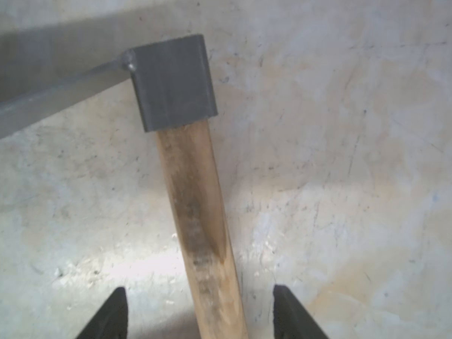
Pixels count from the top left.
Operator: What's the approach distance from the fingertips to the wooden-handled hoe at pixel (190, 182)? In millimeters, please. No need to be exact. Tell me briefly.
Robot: Roughly 27 millimetres ahead of the tips.
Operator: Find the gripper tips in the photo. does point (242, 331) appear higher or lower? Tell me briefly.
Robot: In the photo, point (242, 331) appears lower than the gripper tips.
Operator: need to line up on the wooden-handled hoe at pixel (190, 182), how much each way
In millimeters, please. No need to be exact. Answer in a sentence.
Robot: Slide 6 millimetres left and 28 millimetres up.
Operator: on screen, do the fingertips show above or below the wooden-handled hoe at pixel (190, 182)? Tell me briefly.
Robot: In the picture, the fingertips are below the wooden-handled hoe at pixel (190, 182).
